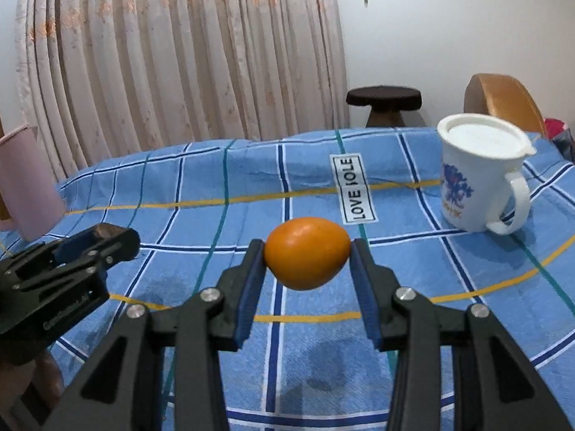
**Question:** In a nearest-first ordering of the orange fruit at pixel [307, 258] and the white lidded mug by distance from the camera, would placing the white lidded mug first be wrong or correct? Answer in JSON.
**Answer:** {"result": "wrong"}

**Question:** Is it wrong to say the orange fruit at pixel [307, 258] isn't to the right of the white lidded mug? Answer in JSON.
**Answer:** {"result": "no"}

**Question:** In normalised coordinates running from -1 at the right edge to +1 at the left edge, is the white lidded mug's horizontal coordinate positive or negative? Answer in JSON.
**Answer:** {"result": "negative"}

